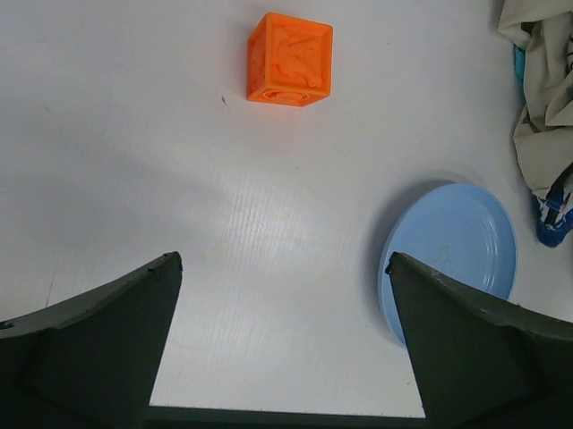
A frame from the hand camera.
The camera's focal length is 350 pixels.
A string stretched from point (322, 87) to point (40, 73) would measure 20.1 centimeters.
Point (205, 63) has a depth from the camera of 28.2 centimeters.
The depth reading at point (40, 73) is 24.2 centimeters.
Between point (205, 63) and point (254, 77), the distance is 4.3 centimeters.
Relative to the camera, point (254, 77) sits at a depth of 27.4 centimeters.
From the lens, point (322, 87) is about 26.8 centimeters away.
